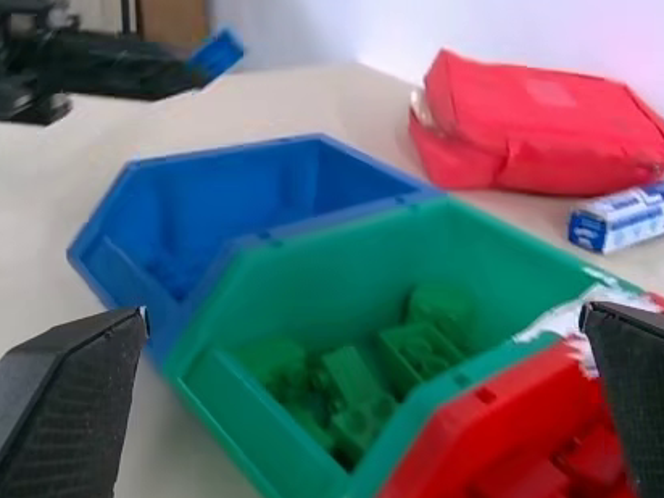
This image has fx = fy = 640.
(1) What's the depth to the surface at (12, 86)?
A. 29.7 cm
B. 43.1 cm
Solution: A. 29.7 cm
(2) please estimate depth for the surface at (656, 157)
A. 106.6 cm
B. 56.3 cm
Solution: B. 56.3 cm
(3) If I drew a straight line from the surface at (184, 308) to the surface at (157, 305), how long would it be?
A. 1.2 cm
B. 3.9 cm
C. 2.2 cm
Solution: C. 2.2 cm
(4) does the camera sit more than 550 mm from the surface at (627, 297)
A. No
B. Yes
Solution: A. No
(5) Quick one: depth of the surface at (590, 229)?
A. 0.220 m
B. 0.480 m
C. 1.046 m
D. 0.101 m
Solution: B. 0.480 m
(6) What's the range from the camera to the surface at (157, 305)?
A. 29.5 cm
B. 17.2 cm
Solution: A. 29.5 cm
